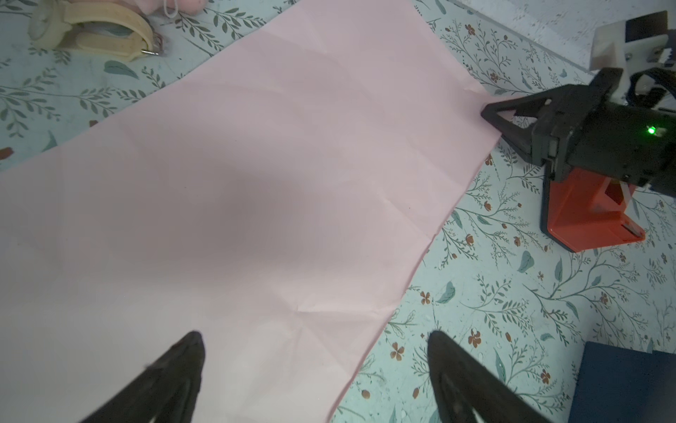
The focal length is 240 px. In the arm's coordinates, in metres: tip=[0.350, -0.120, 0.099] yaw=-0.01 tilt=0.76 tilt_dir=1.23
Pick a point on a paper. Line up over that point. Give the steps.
Paper: pixel (240, 212)
Where the gripper would land: (277, 310)
Offset right in the image ≈ -0.033 m
Offset up in the image ≈ 0.071 m
Image right, in the arm's axes = (cos(yaw), sin(yaw)) = (cos(-0.01), sin(-0.01)) = (1.000, -0.010)
Image up, in the arm's axes = (-sin(yaw), cos(yaw)) = (0.010, 1.000)
Move = offset right × image right + offset up × image up = -0.033 × (1.000, -0.010) + 0.071 × (0.010, 1.000) = (-0.032, 0.071) m
Goal = tip + move = (0.350, -0.120) + (-0.032, 0.071) = (0.318, -0.049) m
Length of the move = √((-0.032)² + 0.071²) = 0.078 m
Lined up before the move (within 0.02 m)? 0.078 ≥ 0.02, so no
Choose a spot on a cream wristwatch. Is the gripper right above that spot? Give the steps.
Cream wristwatch: pixel (55, 16)
Where the gripper would land: (277, 310)
Offset right in the image ≈ -0.159 m
Offset up in the image ≈ 0.181 m
Image right, in the arm's axes = (cos(yaw), sin(yaw)) = (cos(-0.01), sin(-0.01)) = (1.000, -0.010)
Image up, in the arm's axes = (-sin(yaw), cos(yaw)) = (0.010, 1.000)
Move = offset right × image right + offset up × image up = -0.159 × (1.000, -0.010) + 0.181 × (0.010, 1.000) = (-0.157, 0.183) m
Goal = tip + move = (0.350, -0.120) + (-0.157, 0.183) = (0.193, 0.063) m
Length of the move = √((-0.157)² + 0.183²) = 0.241 m
Lined up (within 0.02 m)? 0.241 ≥ 0.02, so no
